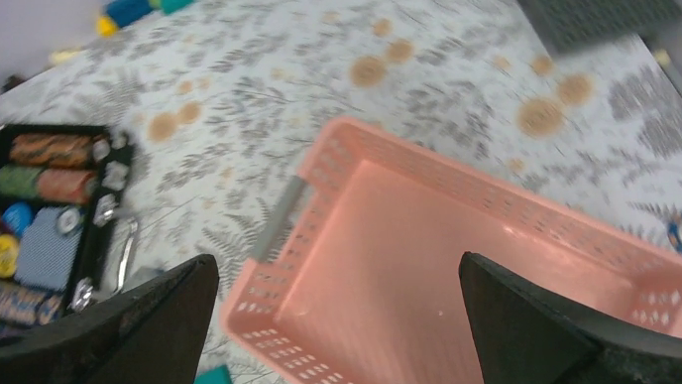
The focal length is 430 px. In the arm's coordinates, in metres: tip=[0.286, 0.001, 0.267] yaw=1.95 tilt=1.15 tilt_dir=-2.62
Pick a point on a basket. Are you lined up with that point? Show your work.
Basket: at (343, 311)
Spot straight below the gripper: (425, 301)
Offset right in the picture ~ -0.078 m
Offset up in the picture ~ -0.008 m
Picture right, in the arm's axes = (cos(yaw), sin(yaw)) = (cos(1.95), sin(1.95)) = (-0.370, 0.929)
Picture up, in the arm's axes = (-sin(yaw), cos(yaw)) = (-0.929, -0.370)
Move = offset right * picture right + offset up * picture up = -0.078 * (-0.370, 0.929) + (-0.008) * (-0.929, -0.370) = (0.036, -0.070) m
New position = tip + move = (0.286, 0.001) + (0.036, -0.070) = (0.322, -0.069) m
Distance to move = sqrt(0.036**2 + (-0.070)**2) = 0.079 m
Lined up (within 0.02 m)? 0.079 >= 0.02, so no
